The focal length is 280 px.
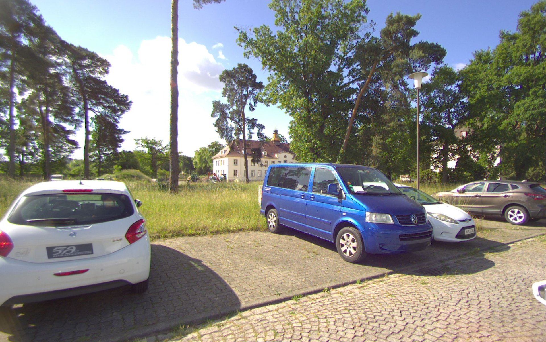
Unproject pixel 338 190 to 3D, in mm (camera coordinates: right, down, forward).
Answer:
(1279, 342, 5668)

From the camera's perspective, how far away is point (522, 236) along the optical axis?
7897mm

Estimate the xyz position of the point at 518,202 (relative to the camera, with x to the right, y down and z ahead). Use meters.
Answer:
(9.12, 1.05, 10.51)

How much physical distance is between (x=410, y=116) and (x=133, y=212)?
50826mm

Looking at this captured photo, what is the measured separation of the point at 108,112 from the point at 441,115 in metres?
50.0

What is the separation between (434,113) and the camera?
152 ft

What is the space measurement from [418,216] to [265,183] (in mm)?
4316

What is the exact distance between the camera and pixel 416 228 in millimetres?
5234

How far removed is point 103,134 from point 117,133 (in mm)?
2424

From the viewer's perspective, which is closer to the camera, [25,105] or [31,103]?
[25,105]

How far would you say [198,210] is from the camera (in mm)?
9079

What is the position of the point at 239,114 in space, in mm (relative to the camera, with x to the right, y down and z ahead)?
(-6579, -10365, 51394)

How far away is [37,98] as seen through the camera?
126 feet

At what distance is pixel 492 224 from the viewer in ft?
32.6

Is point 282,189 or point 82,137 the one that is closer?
point 282,189

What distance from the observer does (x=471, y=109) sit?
36.6m

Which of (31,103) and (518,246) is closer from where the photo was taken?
(518,246)

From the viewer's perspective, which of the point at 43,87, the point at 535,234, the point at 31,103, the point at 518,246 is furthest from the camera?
the point at 31,103

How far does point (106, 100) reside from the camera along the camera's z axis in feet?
138

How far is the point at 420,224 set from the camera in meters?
5.42

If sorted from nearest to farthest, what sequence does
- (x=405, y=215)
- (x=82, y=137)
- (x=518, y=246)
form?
(x=405, y=215) → (x=518, y=246) → (x=82, y=137)

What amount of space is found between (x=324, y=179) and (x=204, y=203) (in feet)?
16.2

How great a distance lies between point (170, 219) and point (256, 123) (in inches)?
1730
